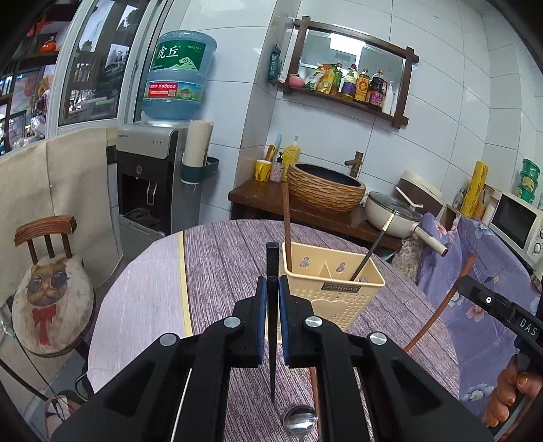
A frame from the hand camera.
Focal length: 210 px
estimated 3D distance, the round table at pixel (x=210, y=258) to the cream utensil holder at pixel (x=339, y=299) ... 29.6 cm
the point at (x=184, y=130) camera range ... 62.9 cm
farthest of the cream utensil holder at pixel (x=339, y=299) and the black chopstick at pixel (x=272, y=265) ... the cream utensil holder
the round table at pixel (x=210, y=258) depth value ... 44.2 cm
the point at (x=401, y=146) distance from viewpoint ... 98.6 cm
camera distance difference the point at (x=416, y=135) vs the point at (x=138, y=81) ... 31.5 cm
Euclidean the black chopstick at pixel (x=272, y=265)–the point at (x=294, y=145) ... 109.5 cm
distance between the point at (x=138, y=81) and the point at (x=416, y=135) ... 149.6 cm
